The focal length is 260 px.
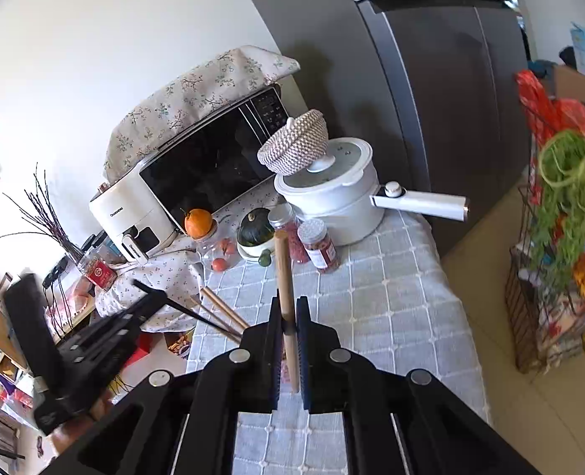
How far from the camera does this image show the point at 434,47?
0.401 metres

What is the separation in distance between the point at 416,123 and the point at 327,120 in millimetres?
468

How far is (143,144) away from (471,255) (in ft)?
3.519

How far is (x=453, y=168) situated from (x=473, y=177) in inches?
5.48

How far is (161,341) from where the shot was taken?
107.9 cm

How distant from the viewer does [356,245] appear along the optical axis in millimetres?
597

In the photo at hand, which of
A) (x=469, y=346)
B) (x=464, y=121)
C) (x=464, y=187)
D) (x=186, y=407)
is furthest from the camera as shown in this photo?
(x=464, y=187)

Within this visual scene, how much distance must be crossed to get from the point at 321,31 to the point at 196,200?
0.611 metres

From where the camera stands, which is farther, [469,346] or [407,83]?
[407,83]

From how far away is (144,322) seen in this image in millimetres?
192

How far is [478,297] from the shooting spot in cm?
63.8

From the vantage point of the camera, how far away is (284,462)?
1.000 ft

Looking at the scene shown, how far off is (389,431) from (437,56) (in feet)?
2.203

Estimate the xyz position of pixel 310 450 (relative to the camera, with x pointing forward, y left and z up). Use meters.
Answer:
(0.310, -0.030, -0.341)

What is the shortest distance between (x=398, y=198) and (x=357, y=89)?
1.150 ft

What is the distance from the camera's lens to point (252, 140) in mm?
697

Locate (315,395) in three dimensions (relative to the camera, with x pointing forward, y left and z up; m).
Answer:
(0.067, -0.007, -0.048)

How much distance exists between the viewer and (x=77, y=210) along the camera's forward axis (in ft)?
2.780

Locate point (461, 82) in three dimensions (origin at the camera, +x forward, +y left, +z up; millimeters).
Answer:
(471, -439, 403)

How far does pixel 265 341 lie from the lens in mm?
91

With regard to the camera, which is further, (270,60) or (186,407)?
(270,60)

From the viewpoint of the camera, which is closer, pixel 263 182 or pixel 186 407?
pixel 186 407

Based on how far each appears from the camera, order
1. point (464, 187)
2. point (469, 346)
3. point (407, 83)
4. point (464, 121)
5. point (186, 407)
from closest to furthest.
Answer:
point (186, 407)
point (469, 346)
point (407, 83)
point (464, 121)
point (464, 187)
